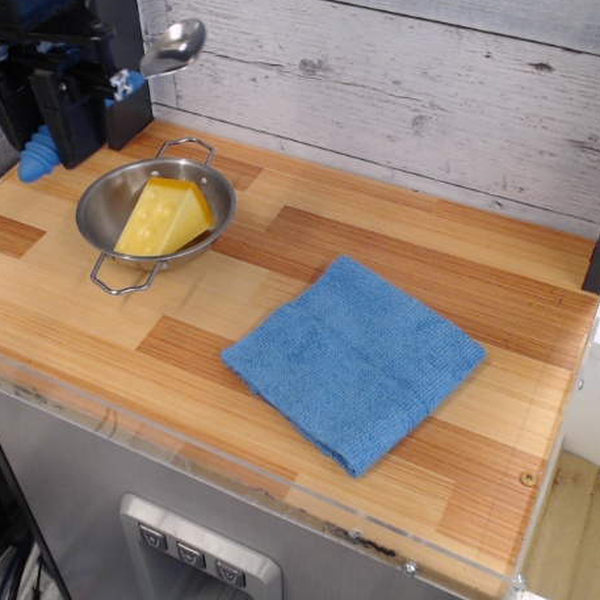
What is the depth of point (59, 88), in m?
0.331
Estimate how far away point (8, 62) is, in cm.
35.2
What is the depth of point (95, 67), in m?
0.334
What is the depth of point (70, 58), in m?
0.331
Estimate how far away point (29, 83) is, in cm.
37.1
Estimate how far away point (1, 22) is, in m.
0.326
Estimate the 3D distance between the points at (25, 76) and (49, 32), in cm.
3.6
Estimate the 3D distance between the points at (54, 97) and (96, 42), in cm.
3.5
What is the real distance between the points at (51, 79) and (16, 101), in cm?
4.6
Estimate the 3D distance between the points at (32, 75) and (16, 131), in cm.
3.3
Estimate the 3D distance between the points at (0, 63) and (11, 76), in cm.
0.7
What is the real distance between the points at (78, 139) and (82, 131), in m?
0.011
